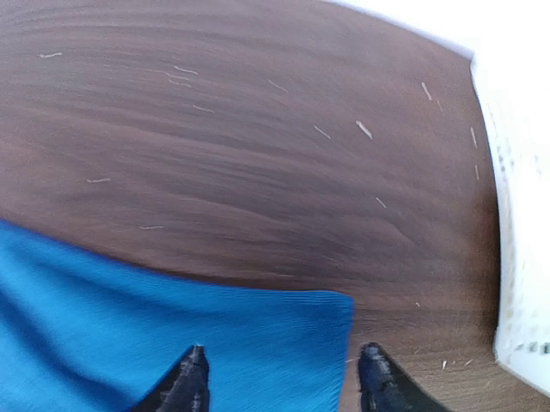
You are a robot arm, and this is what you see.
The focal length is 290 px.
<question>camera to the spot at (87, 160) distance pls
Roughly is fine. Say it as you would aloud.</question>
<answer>sixteen centimetres</answer>
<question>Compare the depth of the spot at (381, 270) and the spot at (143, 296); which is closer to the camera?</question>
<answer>the spot at (143, 296)</answer>
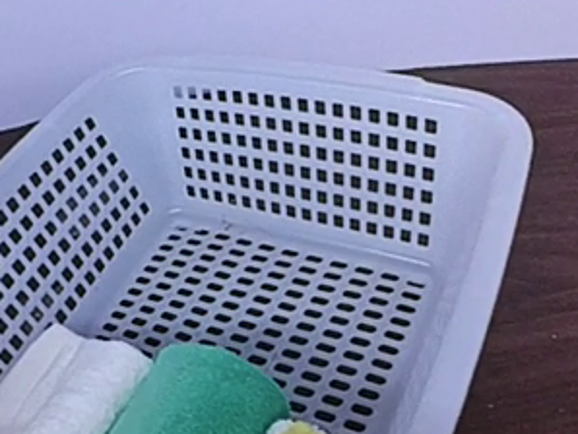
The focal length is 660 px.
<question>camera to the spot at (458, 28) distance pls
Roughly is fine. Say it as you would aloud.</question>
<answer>fifty-one centimetres</answer>
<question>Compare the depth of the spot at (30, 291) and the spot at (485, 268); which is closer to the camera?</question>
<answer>the spot at (485, 268)</answer>
